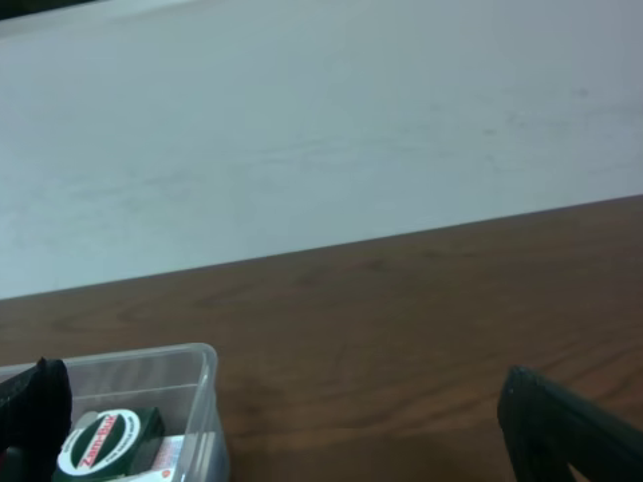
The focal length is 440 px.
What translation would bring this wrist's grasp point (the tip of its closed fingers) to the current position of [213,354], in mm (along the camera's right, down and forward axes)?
(-67, 44, 202)

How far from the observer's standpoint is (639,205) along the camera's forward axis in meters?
0.627

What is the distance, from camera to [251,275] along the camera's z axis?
598 mm

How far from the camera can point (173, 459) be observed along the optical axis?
30.1 cm

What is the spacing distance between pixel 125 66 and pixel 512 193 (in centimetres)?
54.5

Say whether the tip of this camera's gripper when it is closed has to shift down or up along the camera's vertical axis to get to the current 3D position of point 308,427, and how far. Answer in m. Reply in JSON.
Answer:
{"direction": "down", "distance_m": 0.116}

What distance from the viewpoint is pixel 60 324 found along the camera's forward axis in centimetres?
54.4

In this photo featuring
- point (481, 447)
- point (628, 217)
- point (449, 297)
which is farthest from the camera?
point (628, 217)

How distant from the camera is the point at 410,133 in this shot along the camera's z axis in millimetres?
586

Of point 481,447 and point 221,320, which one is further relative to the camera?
point 221,320

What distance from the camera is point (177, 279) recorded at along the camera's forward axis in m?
0.618

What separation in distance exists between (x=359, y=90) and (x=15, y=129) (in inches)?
17.85

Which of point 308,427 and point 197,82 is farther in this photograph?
point 197,82

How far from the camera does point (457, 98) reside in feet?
1.881

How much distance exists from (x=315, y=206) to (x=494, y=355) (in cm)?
30.9

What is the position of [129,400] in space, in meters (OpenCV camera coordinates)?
(-0.147, 0.122, 0.319)

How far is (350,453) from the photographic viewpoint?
12.74 inches

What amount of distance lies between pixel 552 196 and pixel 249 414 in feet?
1.704

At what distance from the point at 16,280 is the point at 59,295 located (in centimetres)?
7.2

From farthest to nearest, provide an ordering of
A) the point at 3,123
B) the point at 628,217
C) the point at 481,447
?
1. the point at 628,217
2. the point at 3,123
3. the point at 481,447

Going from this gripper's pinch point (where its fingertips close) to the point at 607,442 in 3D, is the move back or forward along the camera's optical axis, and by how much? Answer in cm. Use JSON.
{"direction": "back", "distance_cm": 2.5}

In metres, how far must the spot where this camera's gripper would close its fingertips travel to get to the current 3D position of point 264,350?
0.364

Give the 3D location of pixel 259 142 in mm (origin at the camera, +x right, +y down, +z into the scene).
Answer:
(-83, -130, 571)

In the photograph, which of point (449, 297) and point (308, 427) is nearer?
point (308, 427)

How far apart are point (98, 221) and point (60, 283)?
126 mm

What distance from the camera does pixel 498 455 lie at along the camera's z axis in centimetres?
30.9

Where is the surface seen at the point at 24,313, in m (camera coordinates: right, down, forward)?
(-0.424, 0.105, 0.583)
